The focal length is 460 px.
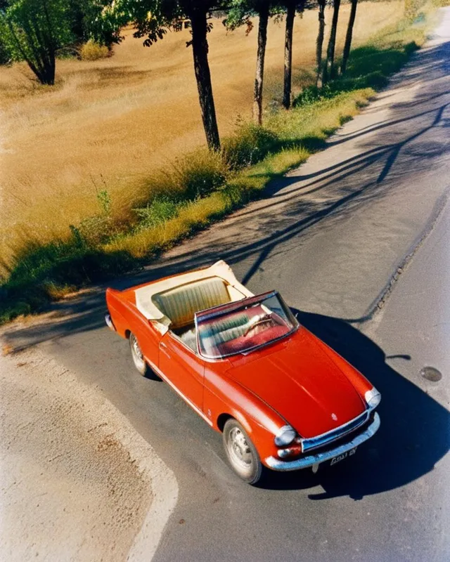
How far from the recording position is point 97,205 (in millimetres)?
11023

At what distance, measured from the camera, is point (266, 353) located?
4719 millimetres

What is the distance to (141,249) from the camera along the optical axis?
9.62 metres

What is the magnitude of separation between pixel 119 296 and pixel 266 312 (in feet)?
7.14

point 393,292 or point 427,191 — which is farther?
point 427,191

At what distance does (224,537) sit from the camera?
3.76 meters

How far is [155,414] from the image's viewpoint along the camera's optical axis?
5.25 m

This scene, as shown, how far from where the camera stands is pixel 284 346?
15.8ft

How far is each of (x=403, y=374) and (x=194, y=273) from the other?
2.96 m

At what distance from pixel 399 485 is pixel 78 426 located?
3.43 meters

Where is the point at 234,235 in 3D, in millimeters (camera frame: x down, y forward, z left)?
(-994, 10031, -208)

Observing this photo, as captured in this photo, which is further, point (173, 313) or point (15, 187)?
point (15, 187)

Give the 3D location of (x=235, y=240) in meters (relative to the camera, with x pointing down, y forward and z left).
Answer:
(-0.86, 9.78, -0.22)

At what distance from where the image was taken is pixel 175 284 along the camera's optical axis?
6004 mm

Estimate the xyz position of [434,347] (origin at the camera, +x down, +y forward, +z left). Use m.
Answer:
(0.85, 5.83, -2.67)

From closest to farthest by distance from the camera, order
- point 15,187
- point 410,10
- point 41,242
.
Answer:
point 41,242, point 15,187, point 410,10

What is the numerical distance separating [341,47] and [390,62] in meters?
13.2

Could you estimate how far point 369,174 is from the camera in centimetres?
1231

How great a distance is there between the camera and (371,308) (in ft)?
22.5

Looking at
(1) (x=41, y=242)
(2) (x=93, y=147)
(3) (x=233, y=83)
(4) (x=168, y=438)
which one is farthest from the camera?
(3) (x=233, y=83)

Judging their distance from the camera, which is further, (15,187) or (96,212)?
(15,187)

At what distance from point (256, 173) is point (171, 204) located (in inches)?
131

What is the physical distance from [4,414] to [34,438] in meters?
0.75
